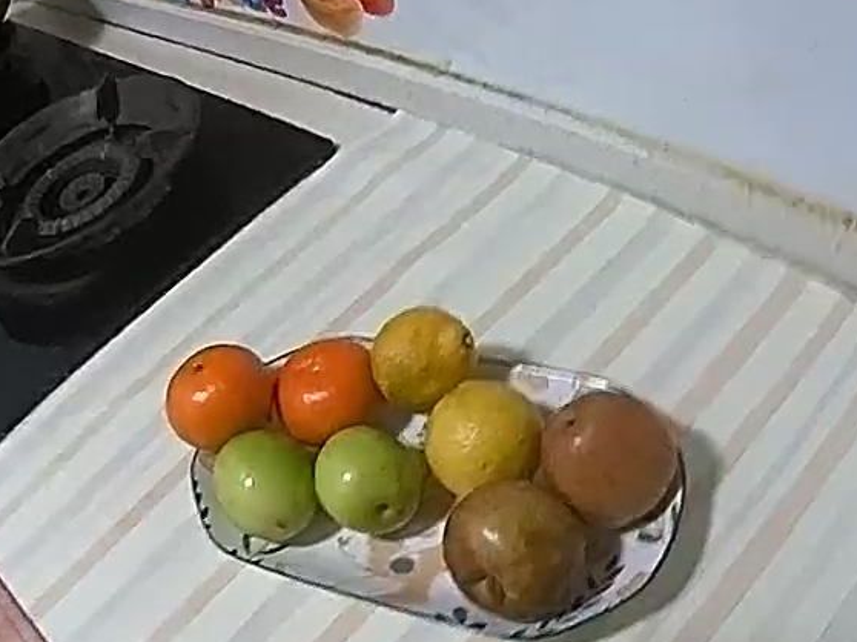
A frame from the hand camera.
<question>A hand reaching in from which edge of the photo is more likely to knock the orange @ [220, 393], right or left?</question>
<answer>left</answer>
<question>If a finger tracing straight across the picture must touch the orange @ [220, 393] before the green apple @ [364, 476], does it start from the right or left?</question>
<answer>left</answer>
